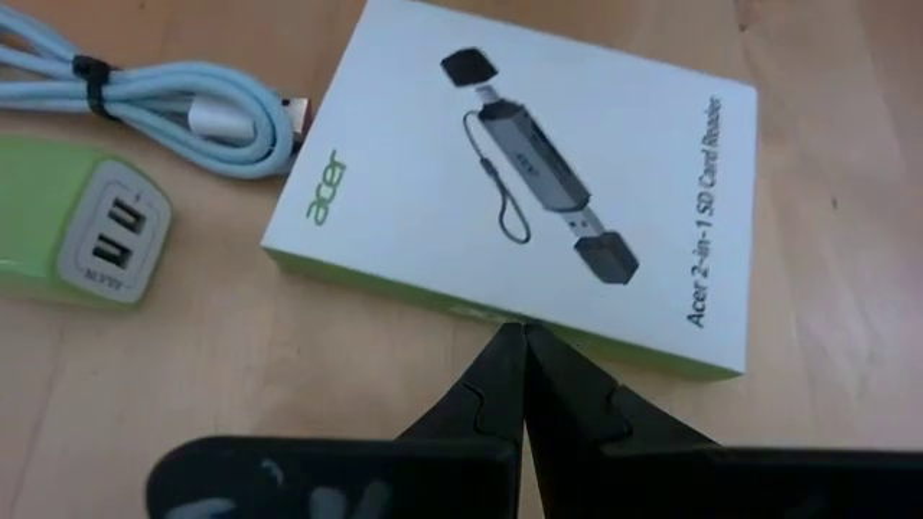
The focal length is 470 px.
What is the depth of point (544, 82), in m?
0.13
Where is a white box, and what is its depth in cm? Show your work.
Location: (382, 225)
Edges: (313, 124), (751, 238)
Span in the image = √((751 − 313)² + (238 − 124)²) = 453 px
True span ≈ 11.9 cm
Distance from the camera = focal length × true span ÷ span in the image = 470 × 11.9 ÷ 453 = 12.3 cm
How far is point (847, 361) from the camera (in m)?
0.13
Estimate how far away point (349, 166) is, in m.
0.12
